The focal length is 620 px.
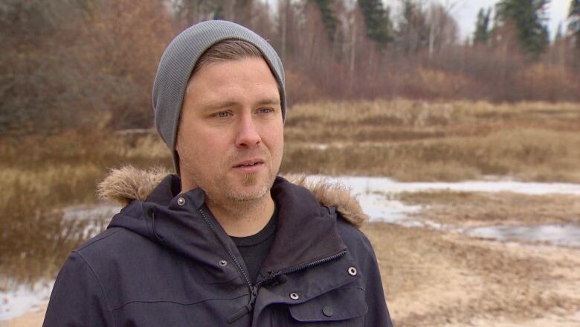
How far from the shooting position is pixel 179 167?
1.94 m

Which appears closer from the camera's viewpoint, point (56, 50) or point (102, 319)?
point (102, 319)

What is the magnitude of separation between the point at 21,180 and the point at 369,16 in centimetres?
4137

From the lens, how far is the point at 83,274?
1511mm

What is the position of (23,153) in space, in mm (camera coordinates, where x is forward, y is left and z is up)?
(13812, 5913, 214)

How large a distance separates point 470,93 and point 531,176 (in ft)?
78.6

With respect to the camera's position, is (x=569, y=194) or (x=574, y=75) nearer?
(x=569, y=194)

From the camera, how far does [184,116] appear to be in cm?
174

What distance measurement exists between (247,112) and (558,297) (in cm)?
675

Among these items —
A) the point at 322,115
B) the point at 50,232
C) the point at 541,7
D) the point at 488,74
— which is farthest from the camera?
the point at 541,7

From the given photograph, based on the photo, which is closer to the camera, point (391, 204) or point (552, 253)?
point (552, 253)

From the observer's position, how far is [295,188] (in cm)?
192

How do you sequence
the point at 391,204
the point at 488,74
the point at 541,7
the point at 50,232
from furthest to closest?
the point at 541,7, the point at 488,74, the point at 391,204, the point at 50,232

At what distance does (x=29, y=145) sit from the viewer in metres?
14.2

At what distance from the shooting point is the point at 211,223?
166 cm

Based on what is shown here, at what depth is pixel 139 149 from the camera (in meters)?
17.6

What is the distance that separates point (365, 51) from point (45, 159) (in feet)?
116

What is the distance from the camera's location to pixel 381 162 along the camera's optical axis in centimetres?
1870

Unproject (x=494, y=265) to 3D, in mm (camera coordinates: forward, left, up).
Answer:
(8750, -2878, -1431)

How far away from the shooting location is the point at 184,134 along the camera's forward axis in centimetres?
175

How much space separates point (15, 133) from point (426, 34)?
147 feet

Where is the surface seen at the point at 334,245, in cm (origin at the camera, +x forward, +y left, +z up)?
(175, -13, -23)

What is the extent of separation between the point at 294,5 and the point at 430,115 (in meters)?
21.1
